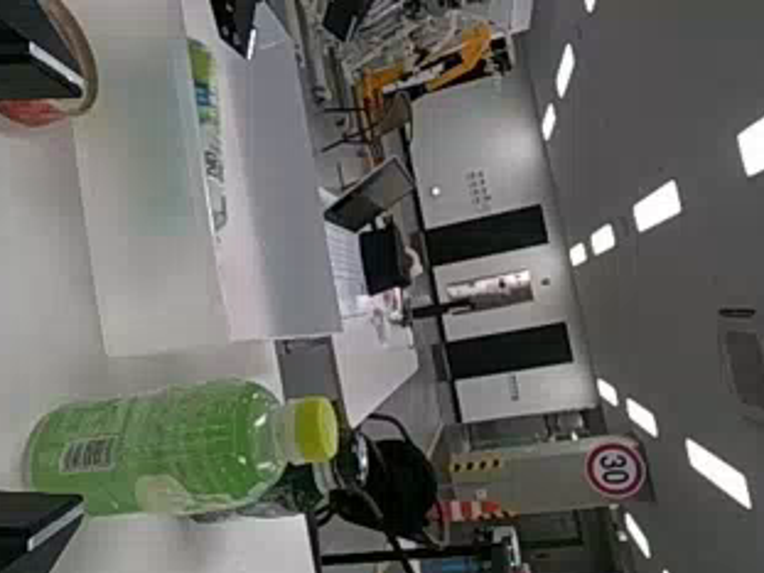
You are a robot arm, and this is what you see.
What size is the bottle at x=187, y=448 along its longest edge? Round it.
15 cm.

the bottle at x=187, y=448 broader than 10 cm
No.

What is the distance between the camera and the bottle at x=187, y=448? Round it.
24 cm.

